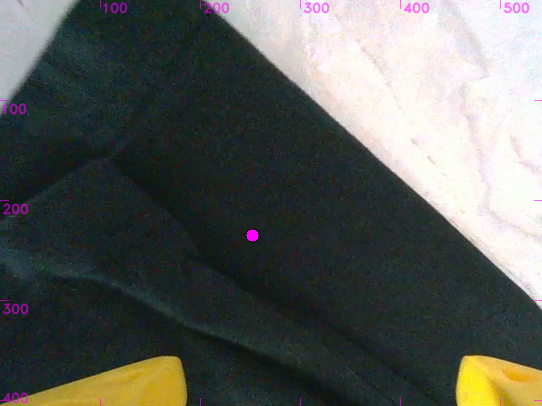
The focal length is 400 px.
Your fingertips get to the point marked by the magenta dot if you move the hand 2.3 centimetres to the left, 1.0 centimetres up and 5.3 centimetres forward.
